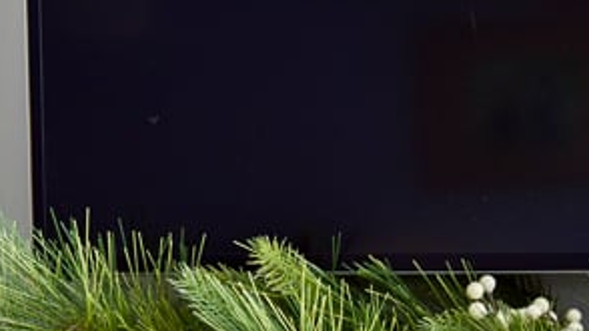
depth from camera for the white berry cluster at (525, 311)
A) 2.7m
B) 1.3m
B
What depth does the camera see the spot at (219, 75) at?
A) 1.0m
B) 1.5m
B
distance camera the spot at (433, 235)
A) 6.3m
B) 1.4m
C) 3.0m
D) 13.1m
B
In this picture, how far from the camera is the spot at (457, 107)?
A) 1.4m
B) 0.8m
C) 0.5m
A
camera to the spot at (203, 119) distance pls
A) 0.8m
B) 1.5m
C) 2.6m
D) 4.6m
B
